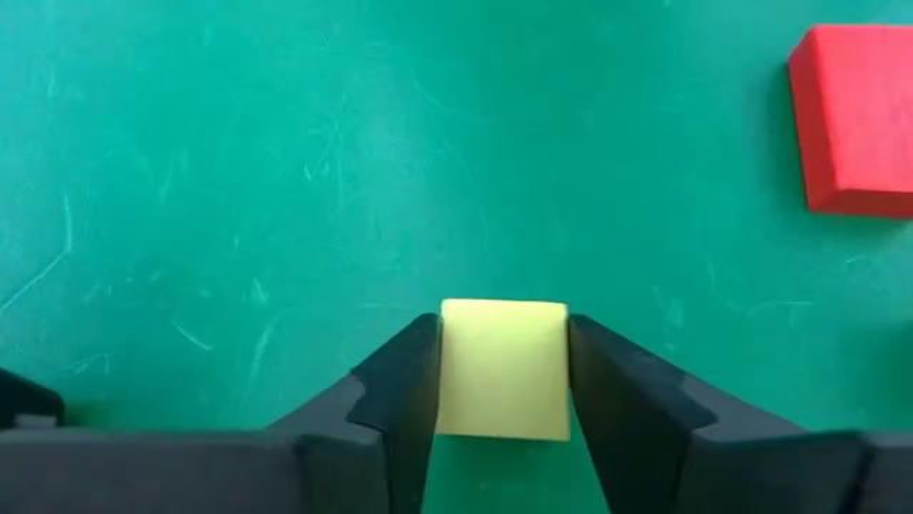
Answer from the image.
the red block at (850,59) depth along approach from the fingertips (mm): 65
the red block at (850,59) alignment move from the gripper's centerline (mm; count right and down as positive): (115, -66)
